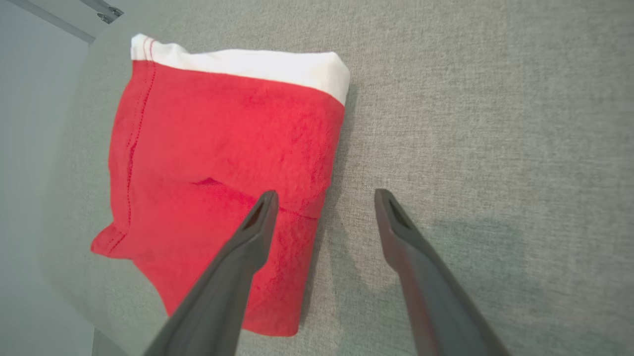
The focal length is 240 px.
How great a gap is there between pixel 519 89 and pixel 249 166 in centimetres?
15.1

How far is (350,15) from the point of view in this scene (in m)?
0.182

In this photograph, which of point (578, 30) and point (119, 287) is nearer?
point (578, 30)

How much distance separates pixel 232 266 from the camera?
7.1 cm

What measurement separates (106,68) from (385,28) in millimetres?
411

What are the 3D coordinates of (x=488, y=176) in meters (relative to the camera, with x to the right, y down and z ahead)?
(0.089, 0.000, 0.127)

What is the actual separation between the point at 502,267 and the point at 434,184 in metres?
0.051

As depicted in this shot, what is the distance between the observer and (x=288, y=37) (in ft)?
0.666

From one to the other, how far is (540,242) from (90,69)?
1.936ft

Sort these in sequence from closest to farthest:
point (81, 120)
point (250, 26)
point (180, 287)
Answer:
point (180, 287)
point (250, 26)
point (81, 120)

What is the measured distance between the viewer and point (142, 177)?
6.31 inches

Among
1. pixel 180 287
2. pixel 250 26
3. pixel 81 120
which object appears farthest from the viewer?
pixel 81 120

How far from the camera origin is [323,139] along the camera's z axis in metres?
0.135

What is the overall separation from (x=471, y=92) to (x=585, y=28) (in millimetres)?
65

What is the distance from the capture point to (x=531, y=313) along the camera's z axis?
0.112 meters

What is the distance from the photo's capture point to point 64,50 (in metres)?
0.720

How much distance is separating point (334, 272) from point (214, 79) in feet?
0.458

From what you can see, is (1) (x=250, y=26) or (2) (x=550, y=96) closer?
(2) (x=550, y=96)

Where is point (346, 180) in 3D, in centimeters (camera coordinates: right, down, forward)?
(1.9, 0.2, 15.8)

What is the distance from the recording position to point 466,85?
13.9 centimetres

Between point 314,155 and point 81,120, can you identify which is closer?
point 314,155

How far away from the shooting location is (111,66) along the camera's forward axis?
34.8 cm

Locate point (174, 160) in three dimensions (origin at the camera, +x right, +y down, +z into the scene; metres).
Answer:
(-0.087, -0.010, 0.150)
